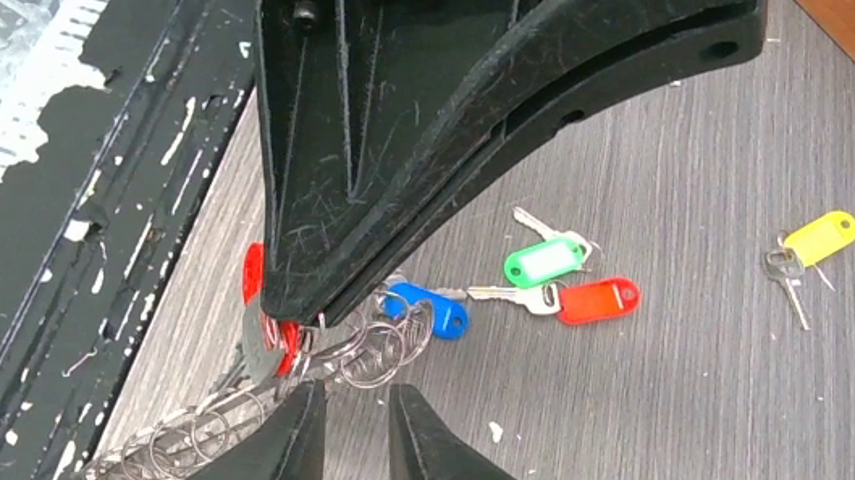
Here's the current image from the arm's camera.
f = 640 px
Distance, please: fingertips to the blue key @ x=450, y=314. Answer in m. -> 0.207
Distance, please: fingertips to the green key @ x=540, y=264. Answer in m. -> 0.246
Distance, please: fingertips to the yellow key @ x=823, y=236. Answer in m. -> 0.382
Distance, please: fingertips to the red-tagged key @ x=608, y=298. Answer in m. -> 0.255
